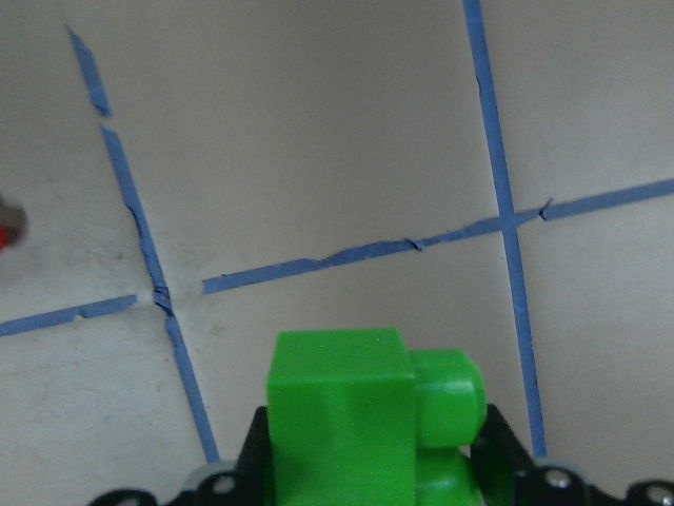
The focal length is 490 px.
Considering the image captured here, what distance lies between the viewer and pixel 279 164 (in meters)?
0.315

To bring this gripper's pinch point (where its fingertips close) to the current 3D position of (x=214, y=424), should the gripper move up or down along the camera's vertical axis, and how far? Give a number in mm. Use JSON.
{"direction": "down", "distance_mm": 67}

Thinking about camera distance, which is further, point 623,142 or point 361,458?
point 623,142

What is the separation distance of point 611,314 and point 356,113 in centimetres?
22.5

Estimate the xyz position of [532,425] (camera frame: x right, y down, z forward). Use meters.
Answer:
(0.142, 0.127, 0.360)

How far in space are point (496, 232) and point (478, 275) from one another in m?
0.032

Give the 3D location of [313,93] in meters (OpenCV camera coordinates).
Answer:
(-0.016, -0.100, 0.306)

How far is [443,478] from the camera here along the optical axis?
0.138 metres

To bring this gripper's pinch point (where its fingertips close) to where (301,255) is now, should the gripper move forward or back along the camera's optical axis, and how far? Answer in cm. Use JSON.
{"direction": "forward", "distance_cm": 16.9}

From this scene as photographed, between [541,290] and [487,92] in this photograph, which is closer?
[487,92]

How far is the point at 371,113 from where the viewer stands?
31.0 centimetres

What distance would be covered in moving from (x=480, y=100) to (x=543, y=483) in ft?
0.833

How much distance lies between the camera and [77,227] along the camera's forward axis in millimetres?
321

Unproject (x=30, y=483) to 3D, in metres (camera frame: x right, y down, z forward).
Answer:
(-0.232, 0.173, 0.364)

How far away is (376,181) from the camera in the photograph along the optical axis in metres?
0.319

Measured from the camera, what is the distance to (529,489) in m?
0.107

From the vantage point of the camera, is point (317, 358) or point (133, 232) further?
point (133, 232)

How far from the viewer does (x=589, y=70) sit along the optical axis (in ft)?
1.005

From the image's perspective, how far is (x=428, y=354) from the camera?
0.472 ft

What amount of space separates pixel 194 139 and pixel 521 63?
21.1 cm

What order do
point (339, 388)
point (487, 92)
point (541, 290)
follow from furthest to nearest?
point (541, 290) > point (487, 92) > point (339, 388)

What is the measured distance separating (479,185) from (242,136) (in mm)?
156

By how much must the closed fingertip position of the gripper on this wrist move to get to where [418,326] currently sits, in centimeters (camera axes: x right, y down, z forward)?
(4.4, -0.7, 18.2)

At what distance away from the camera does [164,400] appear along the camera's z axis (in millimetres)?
350

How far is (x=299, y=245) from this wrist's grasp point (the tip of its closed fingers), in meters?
0.183

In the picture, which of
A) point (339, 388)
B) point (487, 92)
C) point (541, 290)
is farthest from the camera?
point (541, 290)

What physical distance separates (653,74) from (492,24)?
0.356 feet
